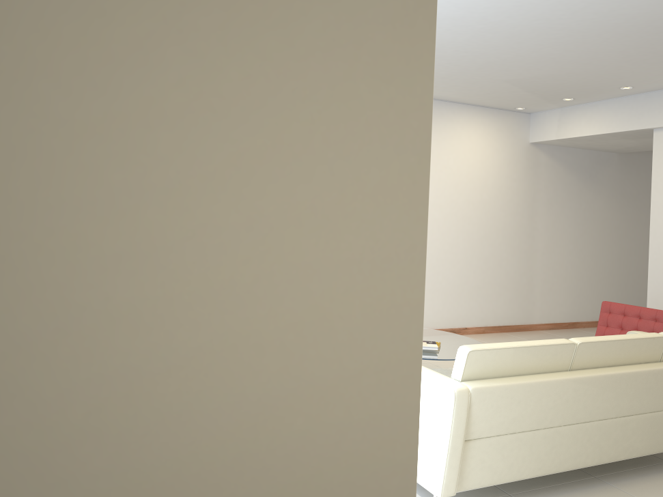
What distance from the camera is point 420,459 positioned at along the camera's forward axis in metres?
3.33

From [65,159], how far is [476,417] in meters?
2.78

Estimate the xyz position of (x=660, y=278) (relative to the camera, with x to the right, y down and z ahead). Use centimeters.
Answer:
(381, 34, 703)

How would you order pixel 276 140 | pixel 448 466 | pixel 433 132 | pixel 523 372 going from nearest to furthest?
pixel 276 140 < pixel 448 466 < pixel 523 372 < pixel 433 132

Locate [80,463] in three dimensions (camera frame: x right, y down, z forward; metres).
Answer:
(-0.35, 0.30, 0.86)

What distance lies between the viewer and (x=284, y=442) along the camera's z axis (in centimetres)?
100

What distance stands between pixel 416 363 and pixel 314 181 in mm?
379

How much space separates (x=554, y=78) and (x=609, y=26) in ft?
6.02

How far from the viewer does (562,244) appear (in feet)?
30.1

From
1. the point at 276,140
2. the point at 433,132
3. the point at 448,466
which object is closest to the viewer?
the point at 276,140

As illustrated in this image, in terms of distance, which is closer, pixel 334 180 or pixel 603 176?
pixel 334 180

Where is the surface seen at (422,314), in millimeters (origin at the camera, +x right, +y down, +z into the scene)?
(164, 118, 1097)

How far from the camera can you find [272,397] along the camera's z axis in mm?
982

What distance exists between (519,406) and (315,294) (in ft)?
8.58

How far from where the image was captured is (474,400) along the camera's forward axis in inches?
123

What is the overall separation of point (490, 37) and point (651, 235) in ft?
11.5

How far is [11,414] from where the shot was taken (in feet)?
2.69

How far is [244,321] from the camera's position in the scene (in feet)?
3.12

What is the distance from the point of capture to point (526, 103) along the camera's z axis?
8029mm

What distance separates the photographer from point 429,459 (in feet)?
10.7

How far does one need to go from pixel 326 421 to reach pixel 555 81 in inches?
260

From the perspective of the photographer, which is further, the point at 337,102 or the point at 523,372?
the point at 523,372

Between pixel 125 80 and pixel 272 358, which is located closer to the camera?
pixel 125 80
